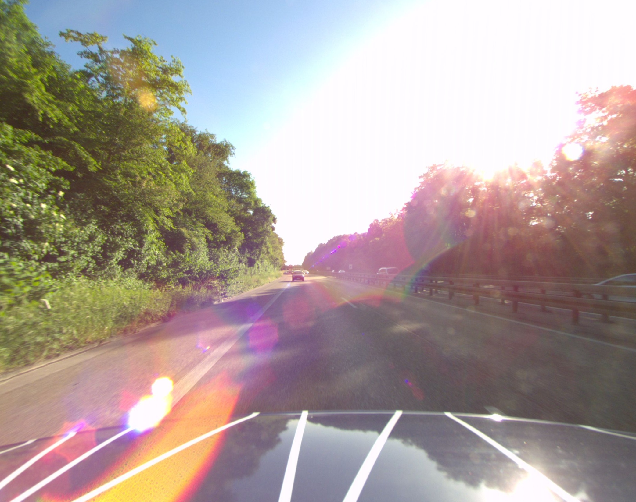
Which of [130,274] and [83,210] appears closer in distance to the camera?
[83,210]

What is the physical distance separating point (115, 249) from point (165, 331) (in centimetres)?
609

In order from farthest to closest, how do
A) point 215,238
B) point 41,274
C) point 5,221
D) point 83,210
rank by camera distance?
point 215,238
point 83,210
point 41,274
point 5,221

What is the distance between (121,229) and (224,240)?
13.1m

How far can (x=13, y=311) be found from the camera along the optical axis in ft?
13.8

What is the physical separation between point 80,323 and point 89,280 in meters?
5.93

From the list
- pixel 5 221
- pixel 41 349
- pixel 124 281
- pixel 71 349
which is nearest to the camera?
pixel 41 349

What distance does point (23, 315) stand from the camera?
475cm

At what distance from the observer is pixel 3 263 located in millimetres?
6599

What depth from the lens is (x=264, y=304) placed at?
13476 mm

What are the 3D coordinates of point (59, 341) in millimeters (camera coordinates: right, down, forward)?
(-5251, 1782, 5047)

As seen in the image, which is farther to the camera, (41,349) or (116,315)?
(116,315)

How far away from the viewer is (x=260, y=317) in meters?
9.85

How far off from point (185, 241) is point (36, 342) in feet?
52.5

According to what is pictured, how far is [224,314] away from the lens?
10.8m

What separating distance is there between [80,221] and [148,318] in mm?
5054

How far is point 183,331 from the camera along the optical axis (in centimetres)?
776

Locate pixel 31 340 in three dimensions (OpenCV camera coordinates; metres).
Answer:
(-5.26, 1.61, 4.53)

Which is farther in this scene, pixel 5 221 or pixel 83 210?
pixel 83 210

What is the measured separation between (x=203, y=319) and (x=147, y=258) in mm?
6427

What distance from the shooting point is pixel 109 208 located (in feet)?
38.3

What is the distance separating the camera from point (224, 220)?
2664 cm

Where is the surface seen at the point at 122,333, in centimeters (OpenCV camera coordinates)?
(-529, 216, 678)
